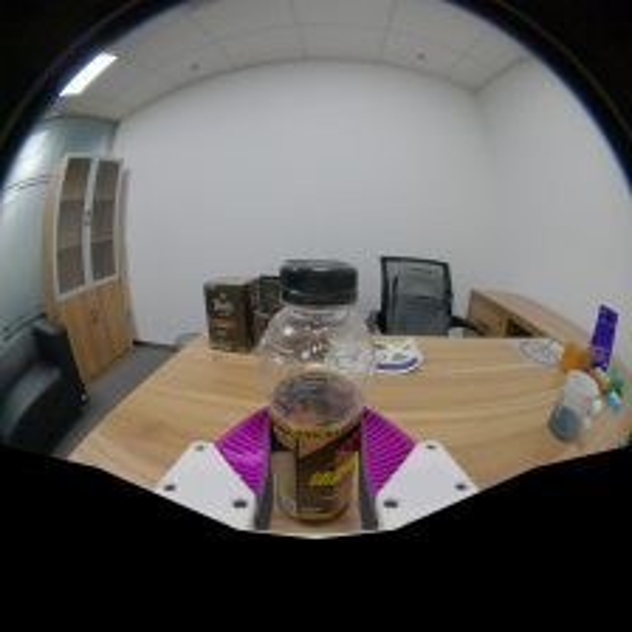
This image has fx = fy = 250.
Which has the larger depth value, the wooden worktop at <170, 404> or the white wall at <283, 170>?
the white wall
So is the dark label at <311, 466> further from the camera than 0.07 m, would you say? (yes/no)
yes
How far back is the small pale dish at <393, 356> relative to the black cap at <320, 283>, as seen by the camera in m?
0.403 m
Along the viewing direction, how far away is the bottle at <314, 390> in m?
0.103 m
